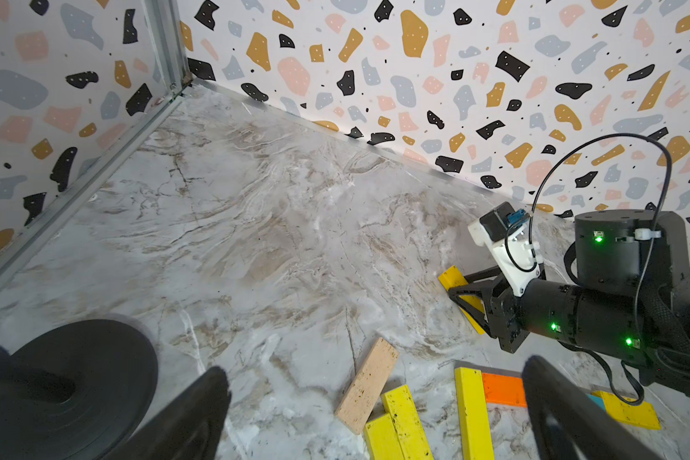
Gripper-view vertical move to the paler yellow block at (379, 431):
down
Gripper-view vertical move to the yellow wooden plank at (472, 406):
down
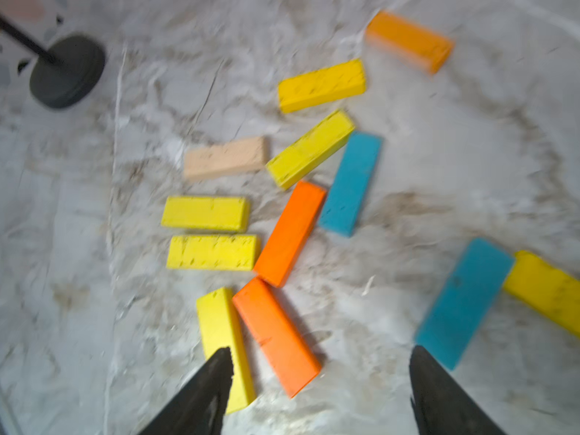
Gripper-view vertical move to the worn yellow block at (332, 83):
up
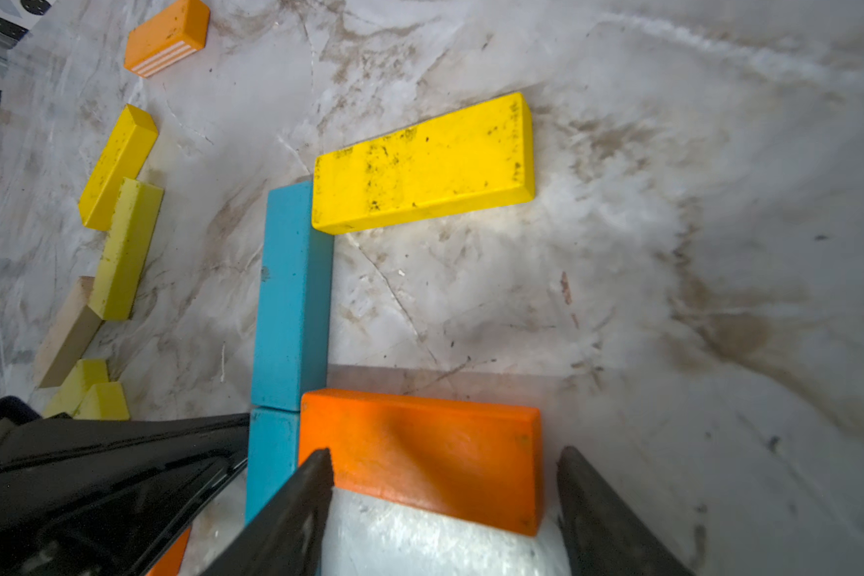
Gripper-view vertical move to the slanted yellow block at (138, 203):
up
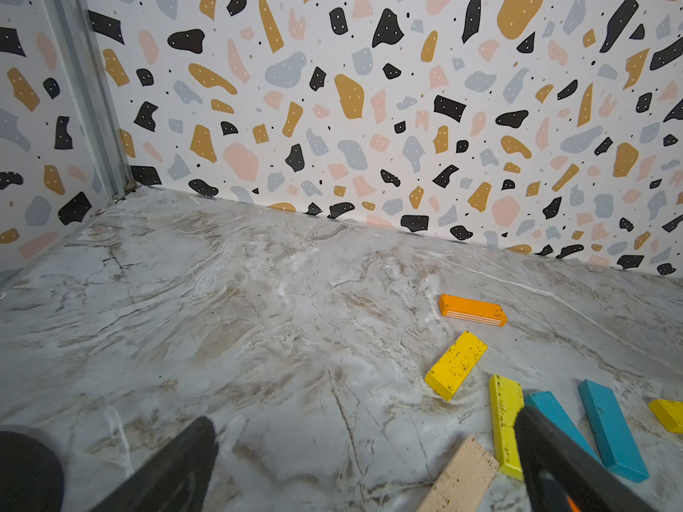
Gripper-view vertical move to the plain beige wooden plank at (463, 482):
down
